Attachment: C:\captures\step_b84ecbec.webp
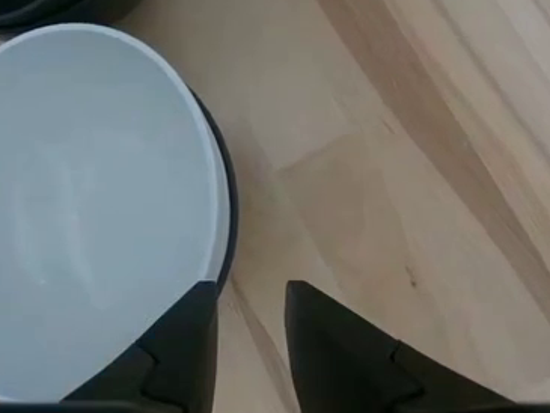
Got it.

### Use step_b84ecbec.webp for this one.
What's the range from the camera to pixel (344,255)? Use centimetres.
26.0 cm

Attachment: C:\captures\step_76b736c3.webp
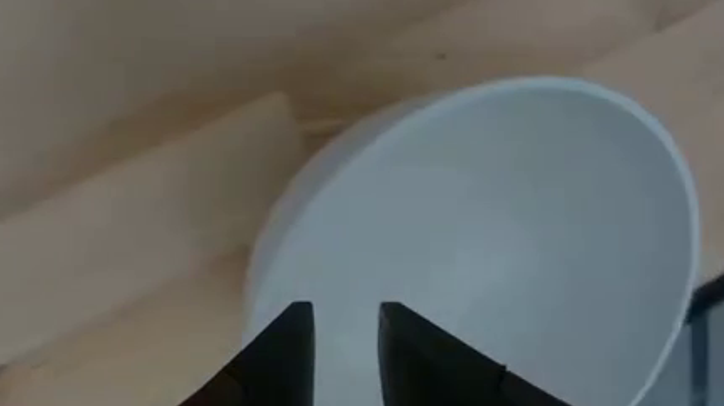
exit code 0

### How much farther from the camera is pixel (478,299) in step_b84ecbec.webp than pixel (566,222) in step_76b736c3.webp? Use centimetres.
4.3 cm

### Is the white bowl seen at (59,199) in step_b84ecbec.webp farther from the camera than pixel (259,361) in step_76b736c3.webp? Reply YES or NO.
YES

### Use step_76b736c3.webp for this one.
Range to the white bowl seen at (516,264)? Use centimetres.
22.4 cm

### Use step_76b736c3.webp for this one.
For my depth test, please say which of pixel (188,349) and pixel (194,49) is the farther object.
pixel (188,349)

